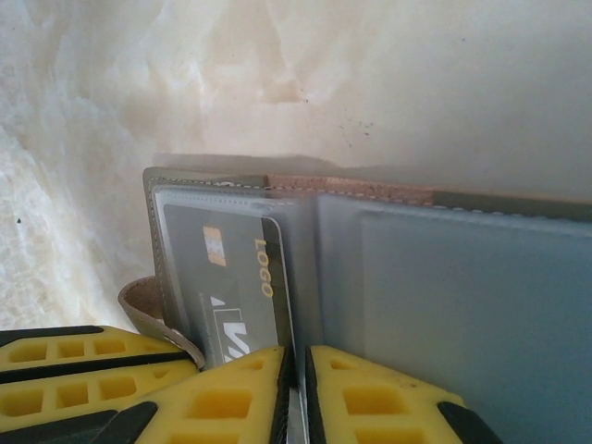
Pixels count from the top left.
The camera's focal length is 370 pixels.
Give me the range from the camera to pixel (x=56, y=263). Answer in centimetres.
22.5
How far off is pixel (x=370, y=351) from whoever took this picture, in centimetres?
7.9
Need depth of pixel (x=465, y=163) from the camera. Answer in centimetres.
6.7
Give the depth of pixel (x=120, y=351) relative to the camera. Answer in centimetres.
13.1
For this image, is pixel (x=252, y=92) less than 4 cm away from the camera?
No
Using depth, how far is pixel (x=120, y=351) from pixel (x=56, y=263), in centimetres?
12.9
